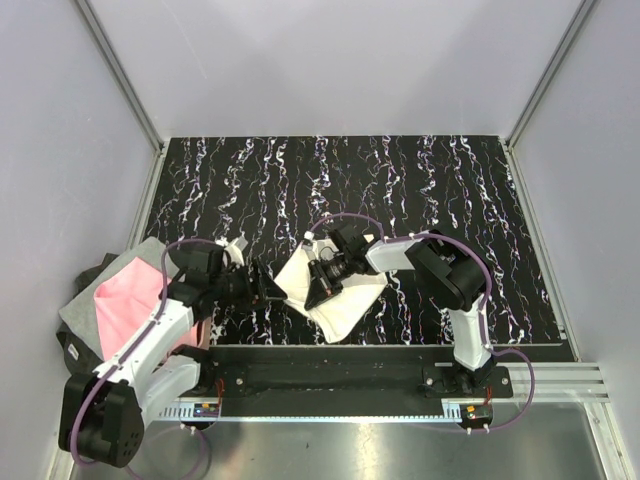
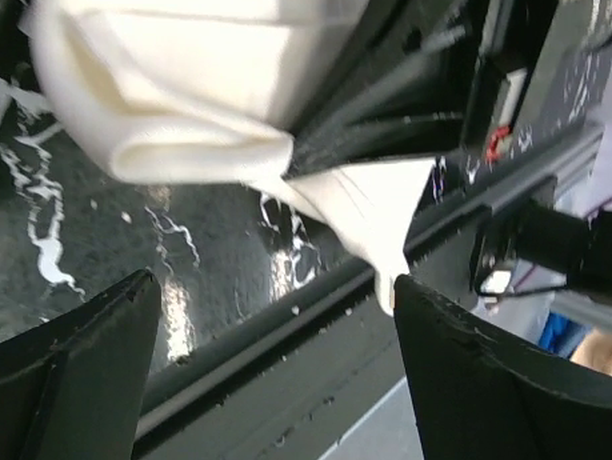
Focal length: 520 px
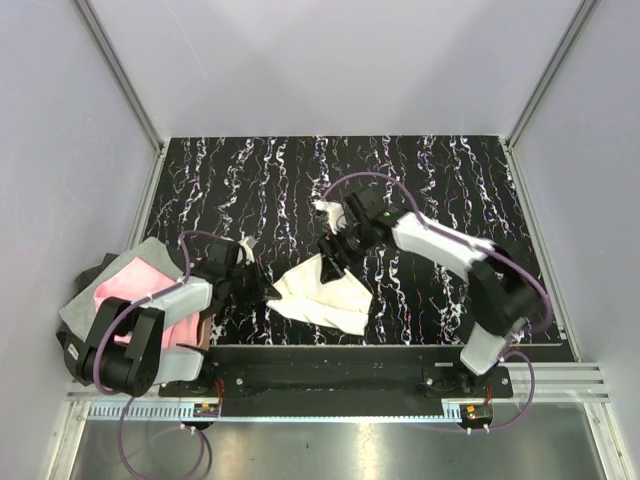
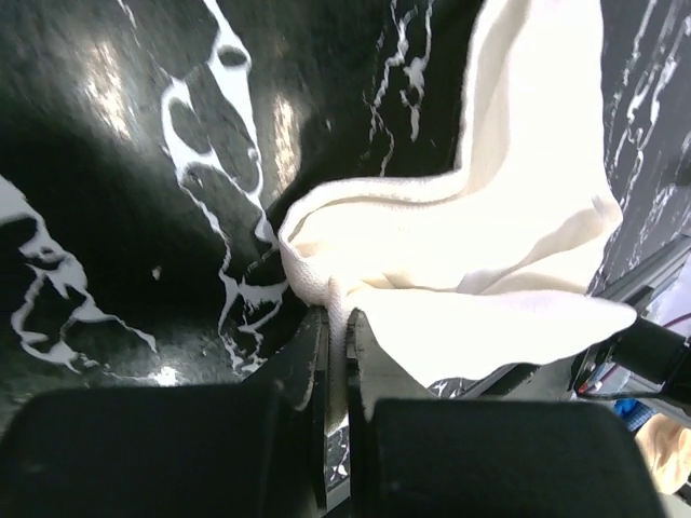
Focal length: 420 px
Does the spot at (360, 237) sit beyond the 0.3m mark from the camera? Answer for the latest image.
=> no
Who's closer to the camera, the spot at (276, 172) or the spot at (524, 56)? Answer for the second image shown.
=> Looks like the spot at (524, 56).
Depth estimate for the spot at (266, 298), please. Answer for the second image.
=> Roughly 0.280m.
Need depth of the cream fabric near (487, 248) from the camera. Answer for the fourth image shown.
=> Depth: 0.210m.
